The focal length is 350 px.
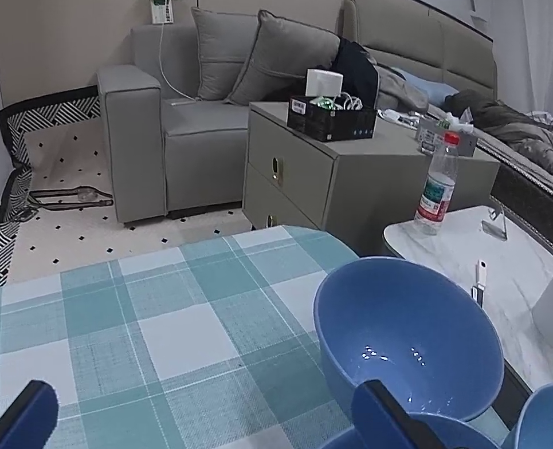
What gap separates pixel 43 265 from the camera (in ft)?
3.234

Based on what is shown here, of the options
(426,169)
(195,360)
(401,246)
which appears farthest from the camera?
(426,169)

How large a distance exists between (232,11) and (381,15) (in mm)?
974

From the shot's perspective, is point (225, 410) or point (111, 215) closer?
point (225, 410)

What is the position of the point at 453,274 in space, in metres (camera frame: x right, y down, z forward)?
(0.356, 0.082, 0.632)

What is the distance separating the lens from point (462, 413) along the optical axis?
21.1 cm

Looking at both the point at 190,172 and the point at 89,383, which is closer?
the point at 89,383

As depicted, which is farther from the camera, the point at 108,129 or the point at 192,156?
the point at 192,156

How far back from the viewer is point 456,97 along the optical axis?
5.481ft

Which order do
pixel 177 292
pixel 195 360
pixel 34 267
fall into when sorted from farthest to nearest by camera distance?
1. pixel 34 267
2. pixel 177 292
3. pixel 195 360

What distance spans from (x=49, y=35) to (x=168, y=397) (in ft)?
5.902

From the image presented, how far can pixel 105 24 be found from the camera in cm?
139.4

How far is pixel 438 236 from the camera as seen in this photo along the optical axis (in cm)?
74.9

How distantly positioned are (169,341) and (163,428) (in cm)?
9.2

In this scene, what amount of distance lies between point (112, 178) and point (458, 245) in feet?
3.462

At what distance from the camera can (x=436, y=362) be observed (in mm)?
286

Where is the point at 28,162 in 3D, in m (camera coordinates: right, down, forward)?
(-1.279, -0.387, 1.515)

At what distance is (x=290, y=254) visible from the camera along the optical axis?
17.71 inches

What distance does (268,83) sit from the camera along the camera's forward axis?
1.419 meters

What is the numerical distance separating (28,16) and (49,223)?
1.082 metres

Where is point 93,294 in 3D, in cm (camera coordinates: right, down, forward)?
(-19.7, 7.3, 33.9)

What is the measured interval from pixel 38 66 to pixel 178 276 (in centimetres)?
165.5

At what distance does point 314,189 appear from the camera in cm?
78.0
